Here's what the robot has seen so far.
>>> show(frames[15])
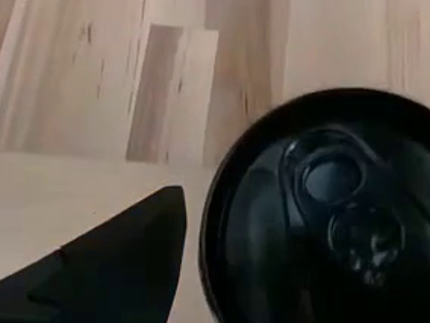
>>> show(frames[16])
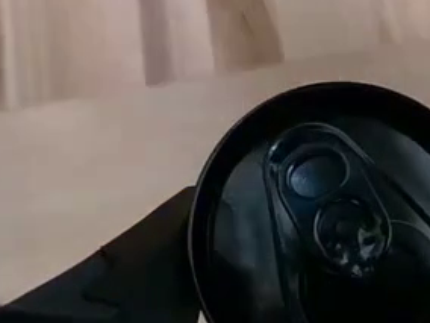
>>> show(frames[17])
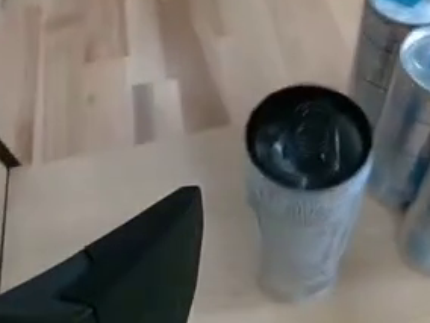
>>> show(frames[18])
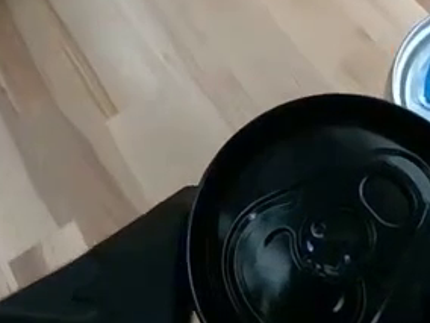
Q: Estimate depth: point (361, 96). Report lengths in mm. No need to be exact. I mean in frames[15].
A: Looks like 92 mm.
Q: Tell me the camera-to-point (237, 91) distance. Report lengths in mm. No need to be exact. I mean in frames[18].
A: Depth: 323 mm.
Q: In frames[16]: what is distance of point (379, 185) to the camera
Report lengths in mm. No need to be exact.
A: Depth: 87 mm.
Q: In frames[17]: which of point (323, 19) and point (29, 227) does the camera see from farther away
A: Probably point (323, 19).
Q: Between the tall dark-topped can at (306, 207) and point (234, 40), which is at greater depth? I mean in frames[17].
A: point (234, 40)
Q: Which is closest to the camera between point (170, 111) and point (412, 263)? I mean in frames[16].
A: Point (412, 263), it seems.
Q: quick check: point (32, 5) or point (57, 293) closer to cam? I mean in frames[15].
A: Point (57, 293), by the look of it.
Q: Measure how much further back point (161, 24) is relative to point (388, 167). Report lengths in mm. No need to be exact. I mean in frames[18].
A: Approximately 266 mm.
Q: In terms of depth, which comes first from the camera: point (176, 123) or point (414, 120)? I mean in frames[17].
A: Point (414, 120) is in front.
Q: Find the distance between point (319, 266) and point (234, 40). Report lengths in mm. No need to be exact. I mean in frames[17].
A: Estimated: 306 mm.
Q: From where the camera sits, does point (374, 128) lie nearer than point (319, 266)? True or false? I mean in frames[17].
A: False
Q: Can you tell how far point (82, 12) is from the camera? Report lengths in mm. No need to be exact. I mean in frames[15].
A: Estimated at 326 mm.
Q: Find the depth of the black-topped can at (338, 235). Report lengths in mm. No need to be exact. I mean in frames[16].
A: 86 mm, roughly.
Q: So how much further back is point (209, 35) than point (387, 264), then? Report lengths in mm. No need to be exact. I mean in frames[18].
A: By about 258 mm.
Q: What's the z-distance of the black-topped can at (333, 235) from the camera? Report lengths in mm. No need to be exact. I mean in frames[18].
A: Close to 87 mm.
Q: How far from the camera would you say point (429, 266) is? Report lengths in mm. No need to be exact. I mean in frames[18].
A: Close to 83 mm.
